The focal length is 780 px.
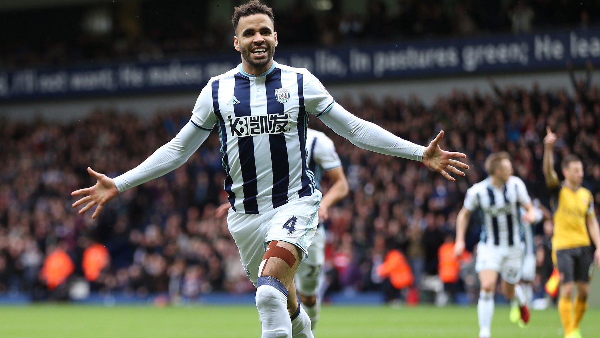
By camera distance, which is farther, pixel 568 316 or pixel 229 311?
pixel 229 311

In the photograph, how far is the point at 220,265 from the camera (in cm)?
2089

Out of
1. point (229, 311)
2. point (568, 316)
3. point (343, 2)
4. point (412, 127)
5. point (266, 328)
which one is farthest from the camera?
point (343, 2)

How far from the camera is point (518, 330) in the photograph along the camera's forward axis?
10703mm

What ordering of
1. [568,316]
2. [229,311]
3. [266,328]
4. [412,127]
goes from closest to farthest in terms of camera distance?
1. [266,328]
2. [568,316]
3. [229,311]
4. [412,127]

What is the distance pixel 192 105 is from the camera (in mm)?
26781

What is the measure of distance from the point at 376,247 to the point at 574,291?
5214 mm

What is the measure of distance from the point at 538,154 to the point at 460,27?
6.83m

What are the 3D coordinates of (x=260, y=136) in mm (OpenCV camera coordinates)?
(-268, -221, 5266)

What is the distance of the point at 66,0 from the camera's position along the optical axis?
30.9 meters

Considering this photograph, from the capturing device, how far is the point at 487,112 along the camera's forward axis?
64.4 feet

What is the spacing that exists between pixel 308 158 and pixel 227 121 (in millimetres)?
2458

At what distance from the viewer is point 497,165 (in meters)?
9.84

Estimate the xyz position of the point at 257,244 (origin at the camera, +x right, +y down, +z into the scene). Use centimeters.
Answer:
(-29, 53, 542)

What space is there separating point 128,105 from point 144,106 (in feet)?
2.33

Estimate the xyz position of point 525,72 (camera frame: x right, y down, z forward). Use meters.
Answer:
(6.18, -2.65, 21.33)

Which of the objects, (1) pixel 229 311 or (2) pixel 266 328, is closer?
(2) pixel 266 328

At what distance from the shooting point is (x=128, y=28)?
30.6 meters

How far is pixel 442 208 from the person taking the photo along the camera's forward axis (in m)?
18.5

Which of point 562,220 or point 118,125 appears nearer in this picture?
point 562,220

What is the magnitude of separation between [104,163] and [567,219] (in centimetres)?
1898

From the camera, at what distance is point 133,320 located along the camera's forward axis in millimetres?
14688

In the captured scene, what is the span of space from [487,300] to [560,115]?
897 cm
